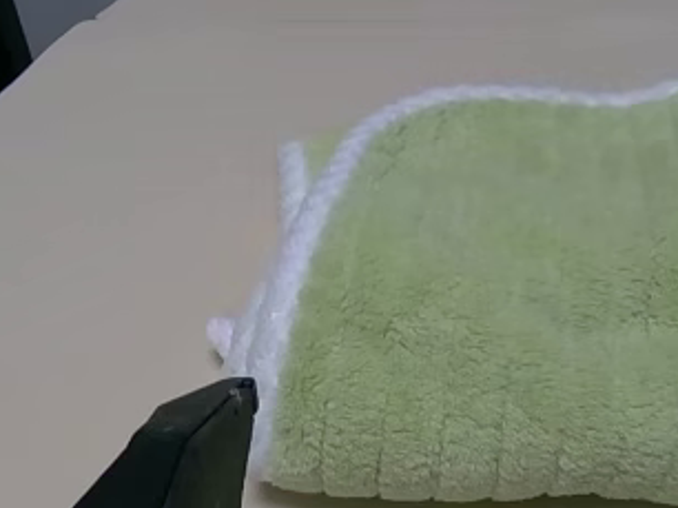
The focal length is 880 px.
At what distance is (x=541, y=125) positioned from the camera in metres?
0.274

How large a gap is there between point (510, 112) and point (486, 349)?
0.384 ft

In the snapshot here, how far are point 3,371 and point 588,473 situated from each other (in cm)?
18.3

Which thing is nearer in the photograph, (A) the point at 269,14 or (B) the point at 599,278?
(B) the point at 599,278

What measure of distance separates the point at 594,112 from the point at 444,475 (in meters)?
0.143

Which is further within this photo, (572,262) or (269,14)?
(269,14)

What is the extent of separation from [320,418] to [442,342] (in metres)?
0.032

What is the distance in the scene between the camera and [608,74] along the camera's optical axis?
16.39 inches

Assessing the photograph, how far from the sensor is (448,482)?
0.620 ft

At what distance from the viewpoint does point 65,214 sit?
0.361m

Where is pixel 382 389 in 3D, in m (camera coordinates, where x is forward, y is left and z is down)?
(0.191, -0.010, 0.030)

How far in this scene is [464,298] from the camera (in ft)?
0.669

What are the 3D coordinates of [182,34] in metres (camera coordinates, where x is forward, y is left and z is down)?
(0.535, 0.090, -0.127)

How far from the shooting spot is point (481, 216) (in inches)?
9.13

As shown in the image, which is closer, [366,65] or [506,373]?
[506,373]

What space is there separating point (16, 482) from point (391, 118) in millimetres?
158

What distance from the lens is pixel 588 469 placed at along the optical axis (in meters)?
0.184

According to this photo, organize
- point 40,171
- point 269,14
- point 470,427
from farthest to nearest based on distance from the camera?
point 269,14 > point 40,171 > point 470,427

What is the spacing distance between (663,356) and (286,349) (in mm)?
85

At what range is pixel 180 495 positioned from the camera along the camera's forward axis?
0.093 m

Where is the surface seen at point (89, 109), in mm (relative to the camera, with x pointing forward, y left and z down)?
(451, 122, -70)

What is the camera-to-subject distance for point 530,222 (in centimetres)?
22.7

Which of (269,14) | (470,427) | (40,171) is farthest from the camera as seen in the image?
(269,14)
